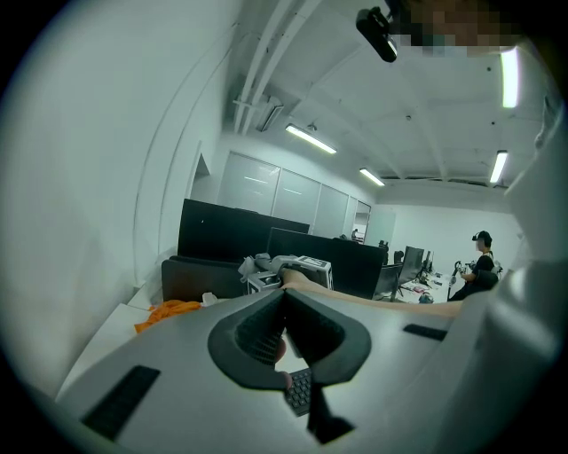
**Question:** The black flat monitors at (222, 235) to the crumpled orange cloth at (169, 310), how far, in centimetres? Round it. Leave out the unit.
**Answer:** 34

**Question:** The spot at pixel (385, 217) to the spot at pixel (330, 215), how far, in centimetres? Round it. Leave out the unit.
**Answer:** 231

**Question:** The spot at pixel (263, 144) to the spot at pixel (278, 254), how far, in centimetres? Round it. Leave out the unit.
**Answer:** 306

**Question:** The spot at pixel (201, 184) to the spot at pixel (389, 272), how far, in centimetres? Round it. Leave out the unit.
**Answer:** 309

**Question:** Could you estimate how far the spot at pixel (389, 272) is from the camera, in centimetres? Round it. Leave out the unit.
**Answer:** 97

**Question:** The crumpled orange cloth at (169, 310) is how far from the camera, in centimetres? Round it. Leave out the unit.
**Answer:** 26

